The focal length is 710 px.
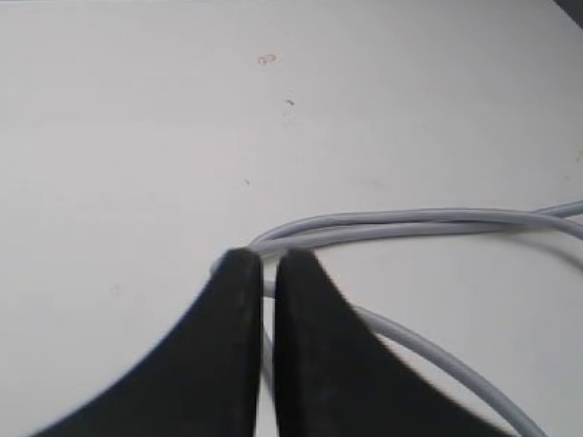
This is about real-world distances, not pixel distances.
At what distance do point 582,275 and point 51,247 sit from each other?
28.0cm

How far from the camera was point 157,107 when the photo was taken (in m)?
0.497

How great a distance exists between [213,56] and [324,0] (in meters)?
0.158

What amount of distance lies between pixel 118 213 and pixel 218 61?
20.0cm

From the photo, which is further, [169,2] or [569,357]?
[169,2]

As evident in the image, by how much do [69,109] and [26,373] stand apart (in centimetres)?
22.8

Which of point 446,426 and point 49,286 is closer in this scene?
point 446,426

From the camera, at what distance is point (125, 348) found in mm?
333

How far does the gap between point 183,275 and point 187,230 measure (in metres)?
0.035

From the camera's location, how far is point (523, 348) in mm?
347

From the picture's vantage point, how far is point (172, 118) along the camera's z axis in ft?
1.593

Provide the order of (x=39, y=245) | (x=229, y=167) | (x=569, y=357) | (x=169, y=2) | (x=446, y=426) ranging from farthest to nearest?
(x=169, y=2), (x=229, y=167), (x=39, y=245), (x=569, y=357), (x=446, y=426)

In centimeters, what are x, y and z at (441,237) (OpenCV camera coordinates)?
(8.3, 1.0, 40.3)

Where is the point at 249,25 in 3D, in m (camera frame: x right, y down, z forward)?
(-0.037, -0.171, 0.613)

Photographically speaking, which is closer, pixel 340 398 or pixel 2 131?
pixel 340 398

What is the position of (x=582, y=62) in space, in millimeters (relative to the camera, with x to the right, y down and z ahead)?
(231, -125, 569)

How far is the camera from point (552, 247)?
1.314 feet

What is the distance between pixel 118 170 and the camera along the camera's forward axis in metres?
0.438

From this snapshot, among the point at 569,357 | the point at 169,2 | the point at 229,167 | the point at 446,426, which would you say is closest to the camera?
the point at 446,426

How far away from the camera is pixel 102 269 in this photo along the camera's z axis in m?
0.370

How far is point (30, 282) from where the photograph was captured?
360mm

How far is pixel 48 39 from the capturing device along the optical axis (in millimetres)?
577

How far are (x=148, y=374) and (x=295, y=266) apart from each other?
1.47 inches
